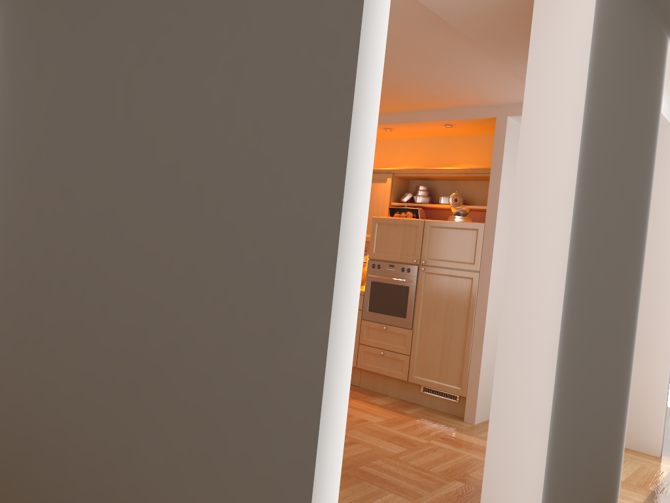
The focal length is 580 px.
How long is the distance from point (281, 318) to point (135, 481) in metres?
0.82

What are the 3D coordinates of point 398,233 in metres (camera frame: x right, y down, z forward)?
(0.60, -0.17, 5.50)

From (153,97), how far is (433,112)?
151 inches

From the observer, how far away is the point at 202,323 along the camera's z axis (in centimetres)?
164

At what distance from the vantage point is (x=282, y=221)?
1.46 meters

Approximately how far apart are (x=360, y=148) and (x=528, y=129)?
4.27ft

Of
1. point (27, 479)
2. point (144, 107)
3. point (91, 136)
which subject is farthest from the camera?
point (27, 479)

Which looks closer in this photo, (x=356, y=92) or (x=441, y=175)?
(x=356, y=92)

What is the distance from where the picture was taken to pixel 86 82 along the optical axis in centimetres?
217

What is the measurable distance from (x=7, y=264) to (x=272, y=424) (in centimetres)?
173

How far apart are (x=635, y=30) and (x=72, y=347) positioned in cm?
280

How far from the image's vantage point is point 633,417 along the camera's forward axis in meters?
4.65

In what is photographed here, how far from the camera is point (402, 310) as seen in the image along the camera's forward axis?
5416 millimetres

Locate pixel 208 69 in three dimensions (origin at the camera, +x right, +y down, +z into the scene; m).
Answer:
(-0.37, -0.53, 1.69)

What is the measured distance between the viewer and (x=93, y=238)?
81.3 inches

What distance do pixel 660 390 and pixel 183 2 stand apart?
4483mm

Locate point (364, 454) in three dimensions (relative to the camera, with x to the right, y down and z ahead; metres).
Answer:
(0.20, 1.36, 3.91)

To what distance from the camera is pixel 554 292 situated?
229 cm

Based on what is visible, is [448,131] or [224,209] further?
[448,131]

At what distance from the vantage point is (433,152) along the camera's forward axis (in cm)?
599

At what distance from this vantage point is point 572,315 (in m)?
2.37

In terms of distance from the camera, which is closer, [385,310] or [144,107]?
[144,107]

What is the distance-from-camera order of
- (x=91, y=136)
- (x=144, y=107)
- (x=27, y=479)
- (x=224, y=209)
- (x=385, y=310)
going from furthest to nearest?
(x=385, y=310) > (x=27, y=479) > (x=91, y=136) > (x=144, y=107) > (x=224, y=209)
